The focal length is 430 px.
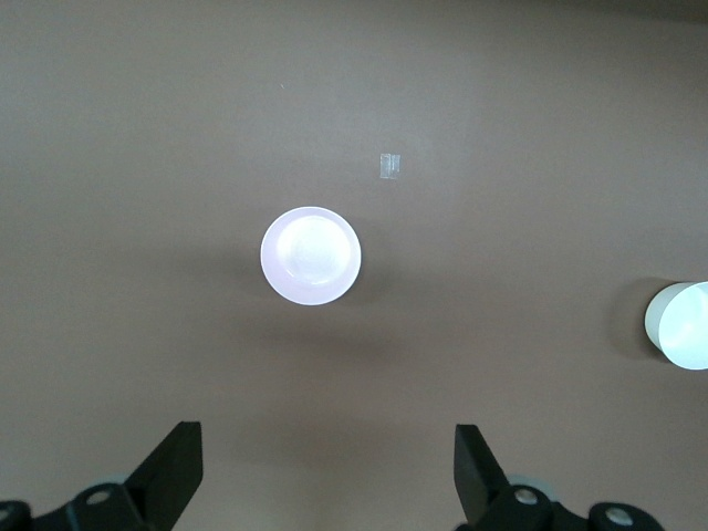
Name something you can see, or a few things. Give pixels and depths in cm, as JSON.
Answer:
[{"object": "pink bowl", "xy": [310, 254], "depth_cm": 57.0}, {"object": "white bowl", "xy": [682, 323], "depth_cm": 55.6}]

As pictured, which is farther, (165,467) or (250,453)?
(250,453)

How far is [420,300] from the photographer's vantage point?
0.587 metres

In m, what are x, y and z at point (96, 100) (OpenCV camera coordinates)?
(-0.325, -0.212, 0.529)

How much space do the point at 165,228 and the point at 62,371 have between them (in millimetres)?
255

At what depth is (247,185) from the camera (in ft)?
1.815

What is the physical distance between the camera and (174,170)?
54.7 cm

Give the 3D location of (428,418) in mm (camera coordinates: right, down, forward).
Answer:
(103, 215, 619)

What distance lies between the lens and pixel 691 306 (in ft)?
1.818

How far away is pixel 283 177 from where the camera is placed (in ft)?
1.812

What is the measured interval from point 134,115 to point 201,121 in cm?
8.4

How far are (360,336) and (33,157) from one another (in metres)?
0.481

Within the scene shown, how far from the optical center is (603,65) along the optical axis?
53.5cm

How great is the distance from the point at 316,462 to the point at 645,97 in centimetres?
66.7

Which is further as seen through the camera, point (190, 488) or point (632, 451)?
point (632, 451)

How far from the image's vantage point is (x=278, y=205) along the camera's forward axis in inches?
22.01

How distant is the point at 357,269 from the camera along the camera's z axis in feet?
1.857

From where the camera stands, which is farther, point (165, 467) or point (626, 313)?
point (626, 313)
